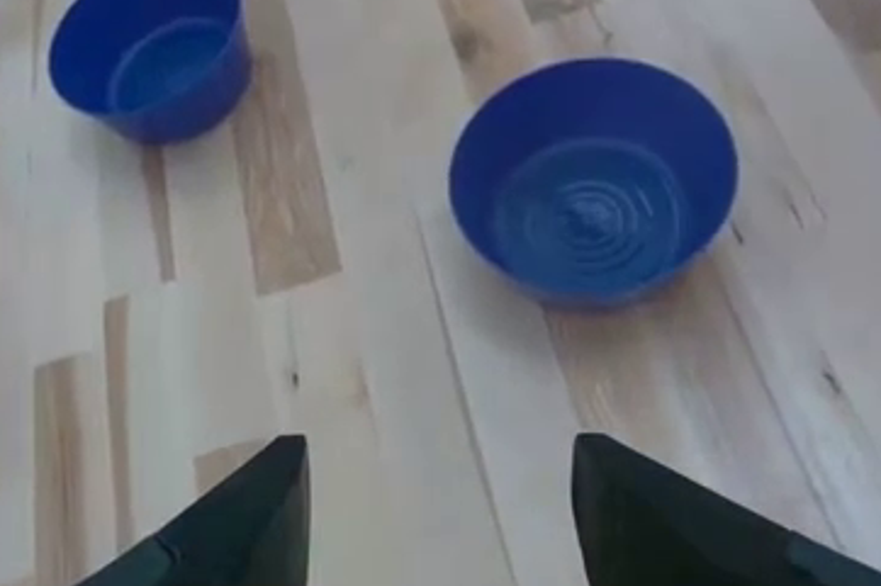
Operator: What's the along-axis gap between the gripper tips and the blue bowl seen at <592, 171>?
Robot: Estimated 28.3 centimeters.
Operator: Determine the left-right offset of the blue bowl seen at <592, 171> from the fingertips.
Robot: 9.7 centimeters right or so.
